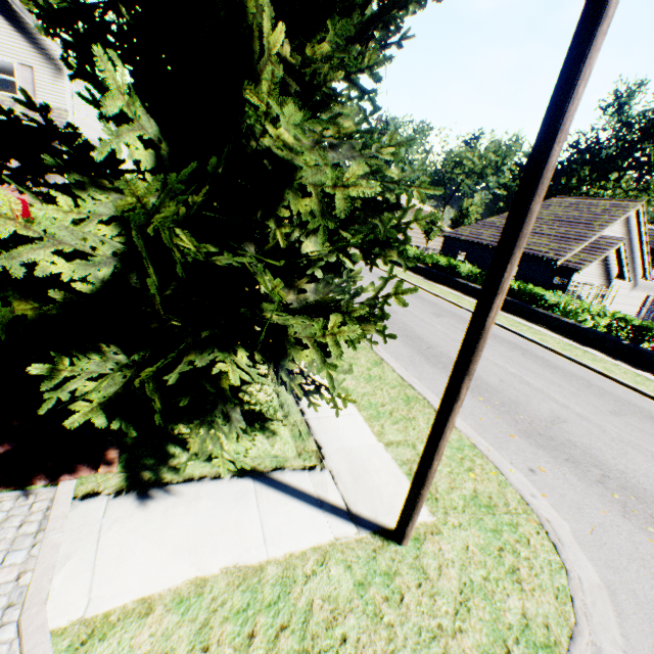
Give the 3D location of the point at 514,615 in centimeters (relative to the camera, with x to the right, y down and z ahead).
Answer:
(203, 313, 354)

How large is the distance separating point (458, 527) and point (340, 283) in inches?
145

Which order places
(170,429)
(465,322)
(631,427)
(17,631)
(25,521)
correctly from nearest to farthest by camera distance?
(17,631) → (25,521) → (170,429) → (631,427) → (465,322)

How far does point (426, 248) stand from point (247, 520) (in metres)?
53.4

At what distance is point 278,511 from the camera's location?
13.7 ft

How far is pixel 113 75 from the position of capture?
237 centimetres

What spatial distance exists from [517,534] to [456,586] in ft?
4.69

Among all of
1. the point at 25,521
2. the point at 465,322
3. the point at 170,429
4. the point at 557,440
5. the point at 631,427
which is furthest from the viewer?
the point at 465,322

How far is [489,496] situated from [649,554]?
2.27 meters

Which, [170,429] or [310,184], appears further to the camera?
[170,429]

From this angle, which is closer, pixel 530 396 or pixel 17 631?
pixel 17 631

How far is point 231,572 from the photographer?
11.2 ft

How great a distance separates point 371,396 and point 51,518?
17.9 ft

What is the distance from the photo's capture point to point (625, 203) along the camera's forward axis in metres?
20.8

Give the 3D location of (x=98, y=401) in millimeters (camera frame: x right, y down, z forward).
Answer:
(-2125, 689, 3043)

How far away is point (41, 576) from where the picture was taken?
306cm

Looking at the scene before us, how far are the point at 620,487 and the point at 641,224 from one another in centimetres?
2334

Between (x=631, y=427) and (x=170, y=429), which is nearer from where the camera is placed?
(x=170, y=429)

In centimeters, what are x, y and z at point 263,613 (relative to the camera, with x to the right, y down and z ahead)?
(-61, 274, 312)

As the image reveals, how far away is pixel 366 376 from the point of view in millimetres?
8117

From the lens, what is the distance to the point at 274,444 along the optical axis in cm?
542

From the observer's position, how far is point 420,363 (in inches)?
388

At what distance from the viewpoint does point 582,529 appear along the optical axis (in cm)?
495
